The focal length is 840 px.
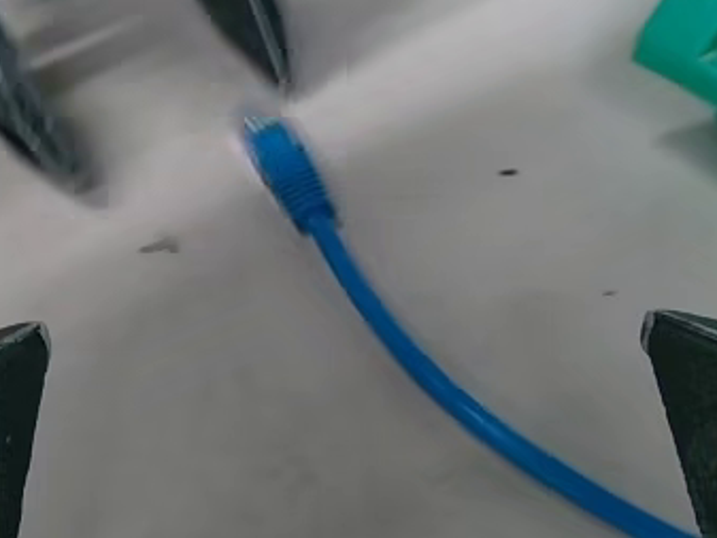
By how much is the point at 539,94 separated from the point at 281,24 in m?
0.068

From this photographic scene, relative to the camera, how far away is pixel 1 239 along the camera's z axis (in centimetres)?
18.2

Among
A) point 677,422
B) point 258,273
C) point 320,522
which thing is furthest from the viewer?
point 258,273

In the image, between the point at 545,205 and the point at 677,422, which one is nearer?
the point at 677,422

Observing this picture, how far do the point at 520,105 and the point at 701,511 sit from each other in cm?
13.8

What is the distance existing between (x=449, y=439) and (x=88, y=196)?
0.329 ft

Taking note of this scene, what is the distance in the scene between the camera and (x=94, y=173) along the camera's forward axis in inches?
7.72

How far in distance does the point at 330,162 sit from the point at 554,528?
0.097 metres

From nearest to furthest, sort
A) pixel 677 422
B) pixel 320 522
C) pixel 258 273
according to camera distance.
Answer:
pixel 677 422 < pixel 320 522 < pixel 258 273

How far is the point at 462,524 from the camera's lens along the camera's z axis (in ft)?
0.465

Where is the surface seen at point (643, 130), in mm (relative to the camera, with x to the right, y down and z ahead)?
(68, -33, 208)

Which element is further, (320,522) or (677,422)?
(320,522)

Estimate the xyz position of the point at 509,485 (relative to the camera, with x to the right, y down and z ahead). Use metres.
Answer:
(0.025, 0.037, 0.146)

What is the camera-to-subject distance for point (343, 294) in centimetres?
17.4

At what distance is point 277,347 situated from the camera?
0.541 feet

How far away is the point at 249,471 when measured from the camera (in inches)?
5.78

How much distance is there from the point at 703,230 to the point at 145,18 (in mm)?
158

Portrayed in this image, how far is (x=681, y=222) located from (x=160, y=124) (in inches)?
4.87

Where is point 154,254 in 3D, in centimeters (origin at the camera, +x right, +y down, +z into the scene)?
(-4.5, -0.3, 18.0)

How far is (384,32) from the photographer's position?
0.769 ft

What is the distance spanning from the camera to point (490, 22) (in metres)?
0.238

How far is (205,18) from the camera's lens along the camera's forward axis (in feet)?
0.781

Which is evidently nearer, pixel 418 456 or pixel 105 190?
pixel 418 456
